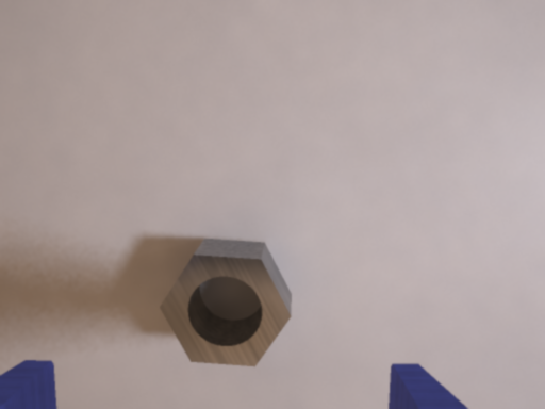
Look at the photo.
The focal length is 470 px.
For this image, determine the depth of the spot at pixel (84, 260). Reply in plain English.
That's 147mm.
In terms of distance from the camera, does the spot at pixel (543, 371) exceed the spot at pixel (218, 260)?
Yes.
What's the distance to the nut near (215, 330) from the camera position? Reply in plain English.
It's roughly 140mm from the lens.
